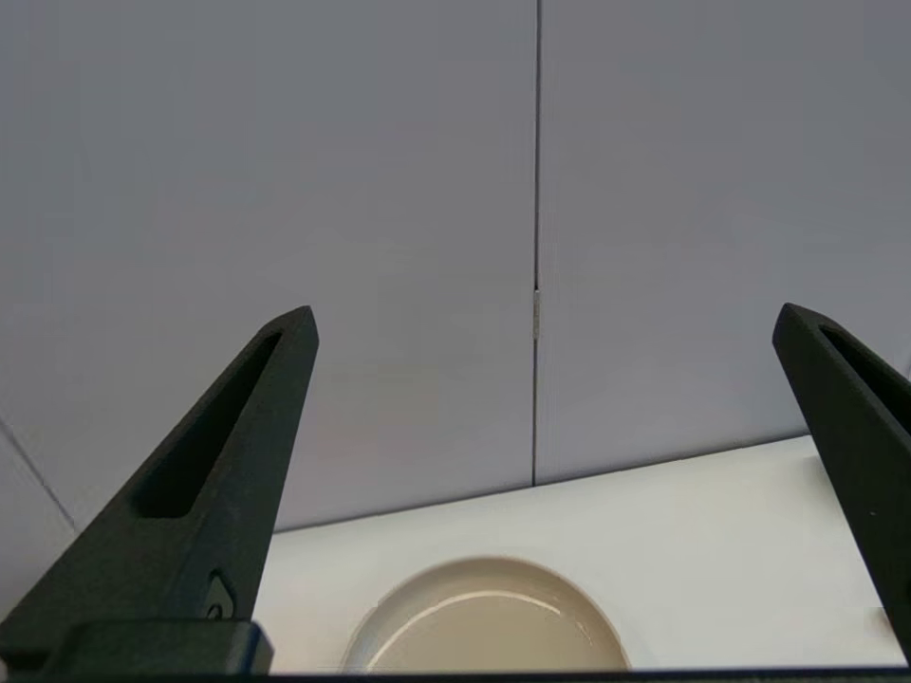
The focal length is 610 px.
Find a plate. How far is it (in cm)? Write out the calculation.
Pixel: (485, 620)
Opposite edges: (367, 615), (601, 613)
Apparent size = √((601 - 367)² + (615 - 613)²) = 234 px
Actual size ≈ 18.3 cm
Depth = focal length · actual size / apparent size = 610 · 18.3 / 234 = 47.7 cm
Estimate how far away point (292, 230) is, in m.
0.393
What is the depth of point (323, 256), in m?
0.409
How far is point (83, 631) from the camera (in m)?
0.059
